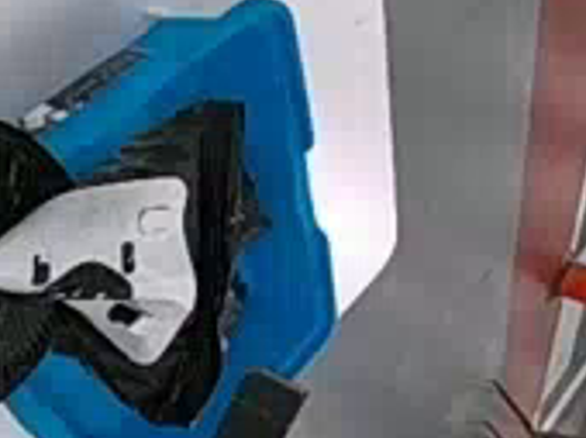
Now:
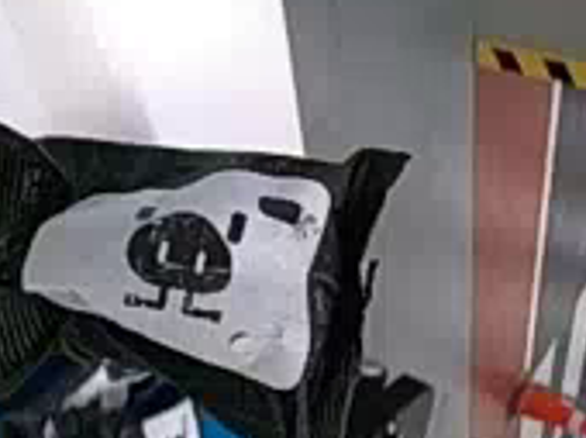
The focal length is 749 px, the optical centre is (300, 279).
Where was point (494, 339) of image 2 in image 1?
[543, 217]
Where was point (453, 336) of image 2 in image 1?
[502, 213]
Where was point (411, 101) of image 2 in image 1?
out of view
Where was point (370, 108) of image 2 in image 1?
out of view
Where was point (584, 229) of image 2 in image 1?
out of view
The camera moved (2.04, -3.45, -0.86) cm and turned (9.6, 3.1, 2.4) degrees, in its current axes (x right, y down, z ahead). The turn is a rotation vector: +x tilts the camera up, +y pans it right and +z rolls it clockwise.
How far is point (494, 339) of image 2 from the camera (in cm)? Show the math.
Same point in image 1: (543, 217)
Lens distortion: small
Corrected for the turn = (543, 217) rotated by (-9.6, -3.1, -2.4) degrees = (499, 334)
Parallax in x = 499 − 494 = 5 px, too small to triangulate
Depth ≈ 411.6 cm
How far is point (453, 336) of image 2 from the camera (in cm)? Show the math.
Same point in image 1: (502, 213)
Lens distortion: small
Corrected for the turn = (502, 213) rotated by (-9.6, -3.1, -2.4) degrees = (458, 331)
Parallax in x = 458 − 453 = 5 px, too small to triangulate
Depth ≈ 351.7 cm
